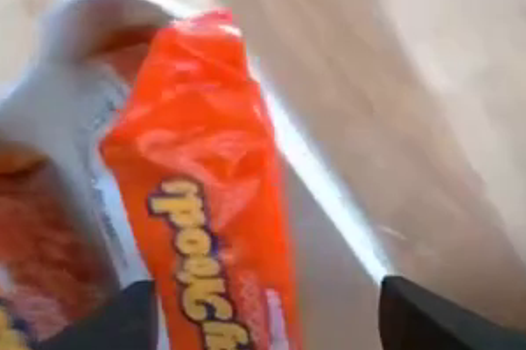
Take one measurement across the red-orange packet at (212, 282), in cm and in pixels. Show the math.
Physical size ≈ 2.4 cm
Endpoints: (160, 299), (291, 258)
Apparent size = sqrt((291 - 160)^2 + (299 - 258)^2) = 137 px
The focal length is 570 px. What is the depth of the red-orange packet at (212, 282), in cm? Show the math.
Depth = focal length * physical size / apparent size = 570 * 2.4 / 137 = 10.0 cm
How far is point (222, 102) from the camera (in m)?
0.09
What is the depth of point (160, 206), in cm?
9.4
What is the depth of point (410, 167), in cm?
19.9
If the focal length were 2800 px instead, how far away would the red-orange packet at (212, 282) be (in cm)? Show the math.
Depth = focal length * physical size / apparent size = 2800 * 2.4 / 137 = 49.1 cm
